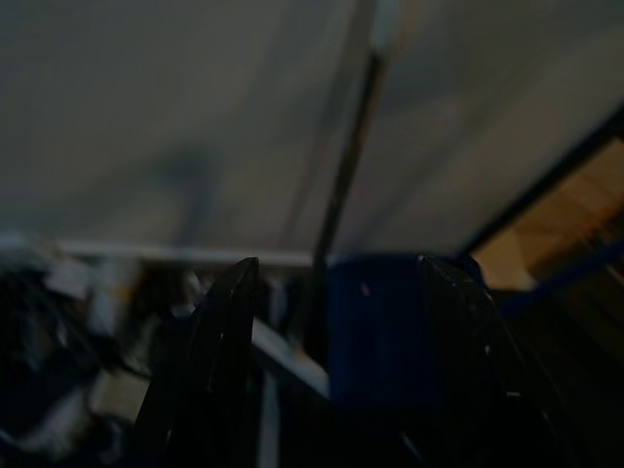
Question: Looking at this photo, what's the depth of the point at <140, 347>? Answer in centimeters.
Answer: It's about 63.3 cm away.

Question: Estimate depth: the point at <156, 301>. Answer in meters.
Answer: Around 0.670 m.

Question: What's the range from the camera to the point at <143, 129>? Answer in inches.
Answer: 15.7 in from the camera.

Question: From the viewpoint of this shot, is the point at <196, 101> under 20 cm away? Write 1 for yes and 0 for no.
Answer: 0

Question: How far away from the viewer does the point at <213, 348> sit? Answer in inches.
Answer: It's 2.9 in away.

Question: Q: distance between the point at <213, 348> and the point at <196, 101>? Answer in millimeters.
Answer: ~340 mm

